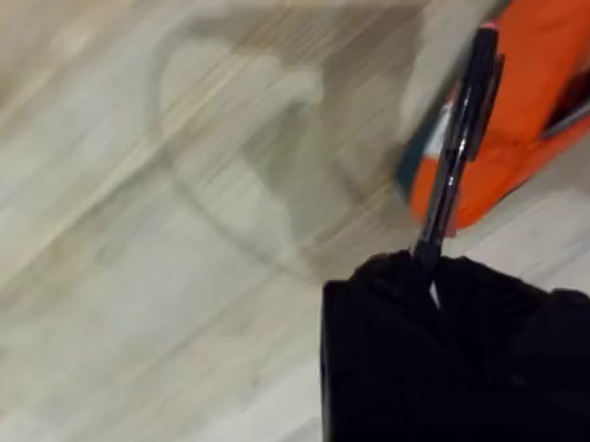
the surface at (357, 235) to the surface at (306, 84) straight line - 13.1cm
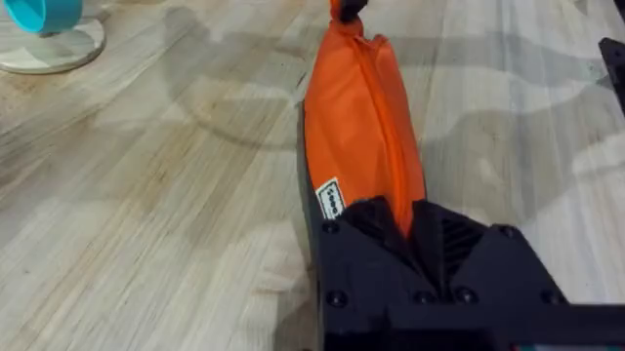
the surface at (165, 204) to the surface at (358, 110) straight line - 15.5cm
